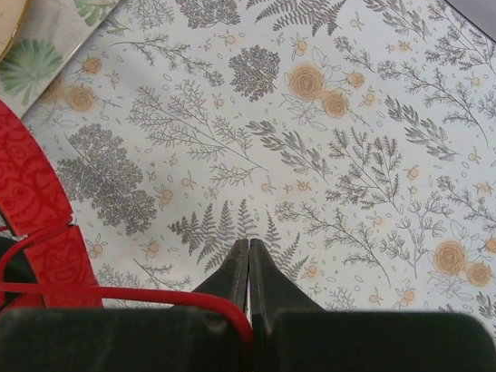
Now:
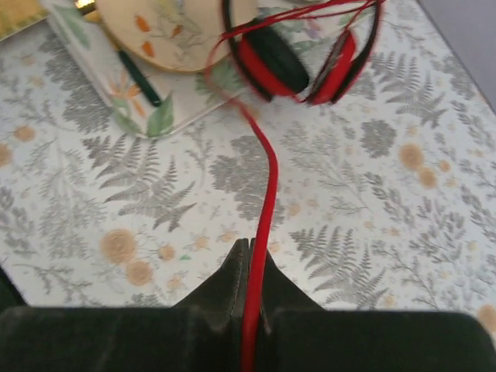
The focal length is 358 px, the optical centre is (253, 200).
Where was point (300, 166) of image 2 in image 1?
[161, 142]
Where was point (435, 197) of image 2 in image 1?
[351, 125]
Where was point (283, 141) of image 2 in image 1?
[132, 117]
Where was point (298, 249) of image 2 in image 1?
[184, 241]
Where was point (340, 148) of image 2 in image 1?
[207, 102]
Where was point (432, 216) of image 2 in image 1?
[350, 151]
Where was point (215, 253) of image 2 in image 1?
hidden
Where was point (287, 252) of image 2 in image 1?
[172, 249]
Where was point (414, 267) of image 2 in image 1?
[339, 221]
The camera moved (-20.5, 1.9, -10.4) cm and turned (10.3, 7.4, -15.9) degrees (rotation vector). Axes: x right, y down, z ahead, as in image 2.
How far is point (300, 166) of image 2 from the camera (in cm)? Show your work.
Same point in image 1: (161, 142)
Lens distortion: small
Corrected for the turn = (161, 142) rotated by (-10.3, -7.4, 15.9) degrees = (124, 175)
Shift in x = 124 - 300 = -176 px
Pixels from centre = 124 - 253 = -129 px
Depth = (focal length * move right - pixels from centre * move ahead) / shift = (358 * (-20.5) - (-129) * (-10.4)) / (-176) = (-7339 - 1341.6) / (-176) = -8680.6 / (-176) = 49.3 cm
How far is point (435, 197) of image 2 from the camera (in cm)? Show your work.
Same point in image 1: (351, 125)
Lens distortion: small
Corrected for the turn = (351, 125) rotated by (-10.3, -7.4, 15.9) degrees = (309, 213)
Shift in x = 309 - 435 = -126 px
Pixels from centre = 309 - 253 = 56 px
Depth = (focal length * move right - pixels from centre * move ahead) / shift = (358 * (-20.5) - 56 * (-10.4)) / (-126) = (-7339 - (-582.4)) / (-126) = -6756.6 / (-126) = 53.6 cm
